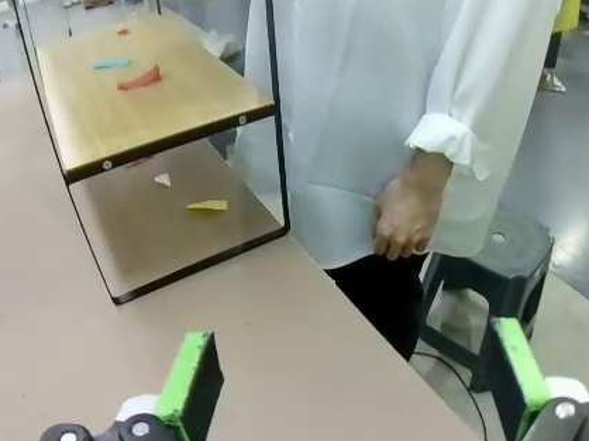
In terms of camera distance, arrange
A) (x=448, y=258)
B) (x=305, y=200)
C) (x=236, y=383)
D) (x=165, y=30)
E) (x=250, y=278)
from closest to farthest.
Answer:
(x=236, y=383)
(x=250, y=278)
(x=165, y=30)
(x=305, y=200)
(x=448, y=258)

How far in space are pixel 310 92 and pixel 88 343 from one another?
409 mm

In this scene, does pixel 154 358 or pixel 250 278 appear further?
pixel 250 278

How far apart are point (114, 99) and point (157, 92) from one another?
1.80 inches

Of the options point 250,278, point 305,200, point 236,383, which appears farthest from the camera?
point 305,200

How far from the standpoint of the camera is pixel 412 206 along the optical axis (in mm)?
651

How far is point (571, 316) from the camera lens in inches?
56.35

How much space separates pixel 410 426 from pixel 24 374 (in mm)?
357

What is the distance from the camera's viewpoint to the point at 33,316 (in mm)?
485

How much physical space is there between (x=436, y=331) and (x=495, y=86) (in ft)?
3.14

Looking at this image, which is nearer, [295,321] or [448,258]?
[295,321]

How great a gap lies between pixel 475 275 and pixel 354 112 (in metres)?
0.70

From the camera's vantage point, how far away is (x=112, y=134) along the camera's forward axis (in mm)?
436

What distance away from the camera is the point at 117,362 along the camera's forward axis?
1.448 ft

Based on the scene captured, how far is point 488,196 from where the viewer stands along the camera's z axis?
64.6 cm

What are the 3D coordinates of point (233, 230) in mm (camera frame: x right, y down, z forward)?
(-71, 12, 583)

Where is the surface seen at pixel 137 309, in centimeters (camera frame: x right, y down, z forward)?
(-15.9, 9.0, 49.1)

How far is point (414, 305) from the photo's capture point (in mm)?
1006

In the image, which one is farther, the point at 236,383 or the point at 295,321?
the point at 295,321

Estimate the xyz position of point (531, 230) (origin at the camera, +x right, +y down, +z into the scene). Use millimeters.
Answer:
(612, 31, 1214)

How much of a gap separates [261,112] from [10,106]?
27.35 inches

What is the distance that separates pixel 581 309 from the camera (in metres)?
1.45

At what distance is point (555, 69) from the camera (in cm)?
291.5
